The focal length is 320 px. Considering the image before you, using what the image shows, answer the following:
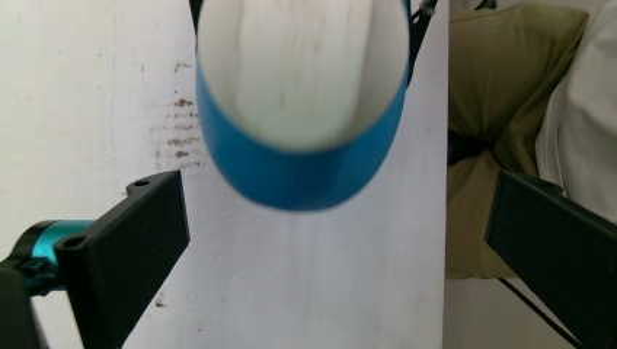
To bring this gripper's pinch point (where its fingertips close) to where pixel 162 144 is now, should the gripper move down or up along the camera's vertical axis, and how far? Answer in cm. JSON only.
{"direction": "up", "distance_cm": 3.2}

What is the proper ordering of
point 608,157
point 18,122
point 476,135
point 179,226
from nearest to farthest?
1. point 179,226
2. point 18,122
3. point 608,157
4. point 476,135

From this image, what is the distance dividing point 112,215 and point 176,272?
0.23 m

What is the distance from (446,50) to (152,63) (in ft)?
0.86

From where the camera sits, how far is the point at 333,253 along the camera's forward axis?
27.8 cm

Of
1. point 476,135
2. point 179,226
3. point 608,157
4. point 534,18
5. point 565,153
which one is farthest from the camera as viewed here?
point 476,135

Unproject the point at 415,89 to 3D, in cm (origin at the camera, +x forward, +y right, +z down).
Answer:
(28.2, 9.7, -7.6)

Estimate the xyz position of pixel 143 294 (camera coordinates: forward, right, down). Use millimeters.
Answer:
(75, -39, 29)

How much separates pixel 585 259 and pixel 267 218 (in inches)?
9.11

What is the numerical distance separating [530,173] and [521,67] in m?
0.13

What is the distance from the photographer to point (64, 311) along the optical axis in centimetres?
27.4

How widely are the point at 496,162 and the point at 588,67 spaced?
0.472ft

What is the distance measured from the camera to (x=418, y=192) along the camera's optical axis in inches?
11.02

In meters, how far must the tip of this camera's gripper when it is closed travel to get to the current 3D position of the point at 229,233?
0.19

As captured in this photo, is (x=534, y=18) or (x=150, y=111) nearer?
(x=150, y=111)

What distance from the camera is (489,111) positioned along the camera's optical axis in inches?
16.48

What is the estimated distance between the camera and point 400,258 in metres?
0.28

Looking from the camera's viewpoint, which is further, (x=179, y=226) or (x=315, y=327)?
(x=315, y=327)

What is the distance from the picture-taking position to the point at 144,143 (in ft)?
0.90

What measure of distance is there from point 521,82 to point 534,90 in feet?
0.06

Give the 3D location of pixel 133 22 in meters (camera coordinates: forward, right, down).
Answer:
(0.279, -0.155, -0.135)

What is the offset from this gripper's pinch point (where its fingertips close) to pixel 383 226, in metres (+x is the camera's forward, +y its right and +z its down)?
(0.166, 0.057, 0.040)

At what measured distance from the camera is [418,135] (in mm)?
281

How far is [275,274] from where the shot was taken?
0.28 m

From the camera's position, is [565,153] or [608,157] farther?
[565,153]

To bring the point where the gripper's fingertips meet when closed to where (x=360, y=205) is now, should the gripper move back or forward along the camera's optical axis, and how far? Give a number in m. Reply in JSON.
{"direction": "forward", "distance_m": 0.166}

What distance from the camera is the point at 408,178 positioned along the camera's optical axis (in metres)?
0.28
